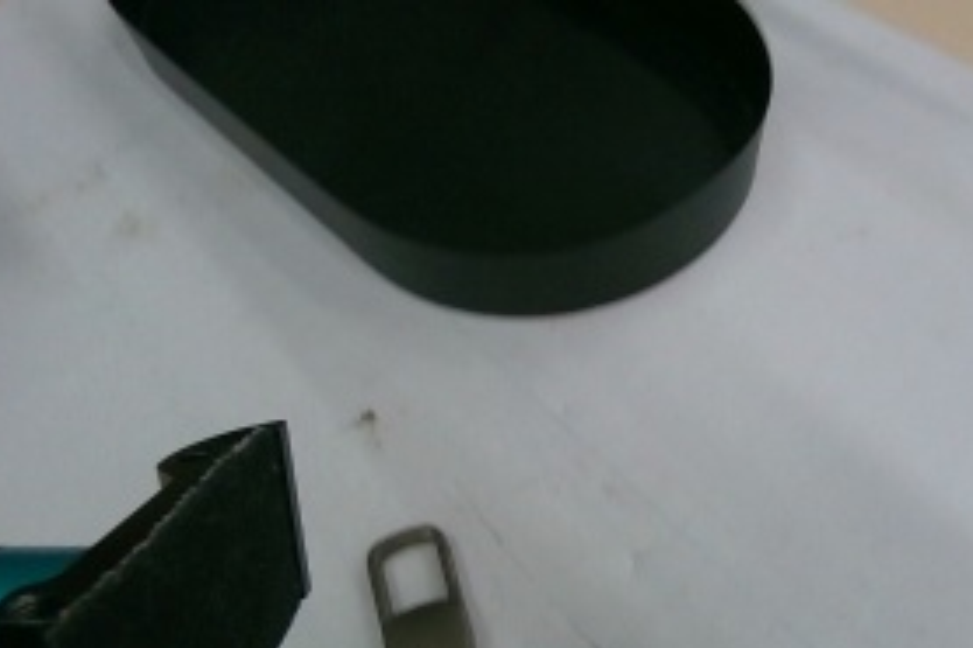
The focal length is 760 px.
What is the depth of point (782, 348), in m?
0.222
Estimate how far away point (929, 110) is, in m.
0.266
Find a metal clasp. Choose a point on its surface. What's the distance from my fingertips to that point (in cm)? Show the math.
Where the fingertips would meet: pixel (640, 477), depth: about 11.2 cm
Metal clasp: pixel (428, 632), depth: about 17.9 cm
Forward = object depth - fingertip depth = 17.9 - 11.2 = 6.7 cm
Right of the fingertips: about -4.4 cm
Down from the fingertips: about 4.1 cm
Distance = sqrt(forward^2 + right^2 + down^2) = sqrt(6.7^2 + (-4.4)^2 + 4.1^2) = 9.0 cm
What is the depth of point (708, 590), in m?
0.188
